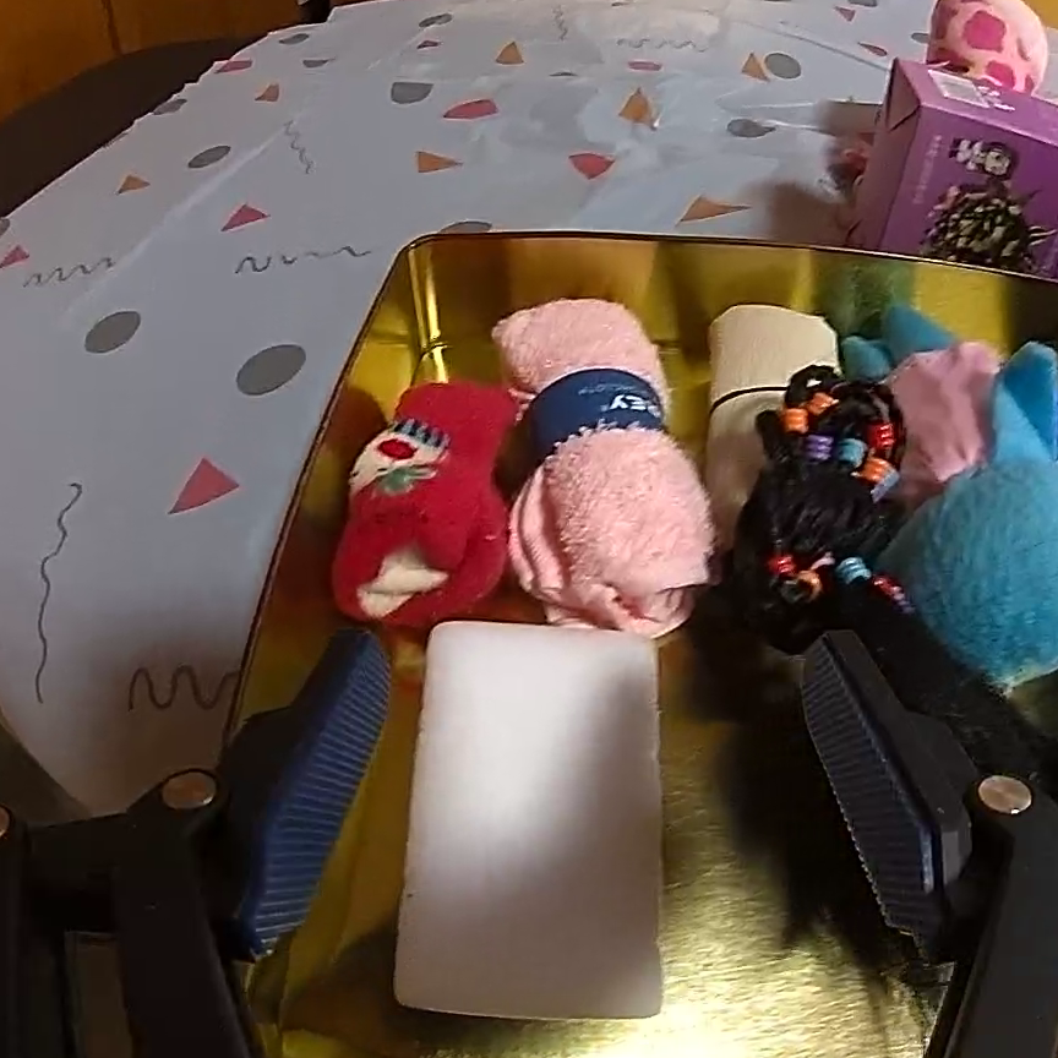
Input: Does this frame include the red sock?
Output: Yes.
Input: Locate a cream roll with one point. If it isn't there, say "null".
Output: (761,382)
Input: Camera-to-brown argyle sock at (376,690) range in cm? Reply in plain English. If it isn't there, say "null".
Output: null
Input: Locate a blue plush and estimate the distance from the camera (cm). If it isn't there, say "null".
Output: (1005,554), 16.3 cm
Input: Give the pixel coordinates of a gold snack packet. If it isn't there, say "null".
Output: null
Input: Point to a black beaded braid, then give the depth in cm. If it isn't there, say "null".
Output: (816,529), 17.8 cm
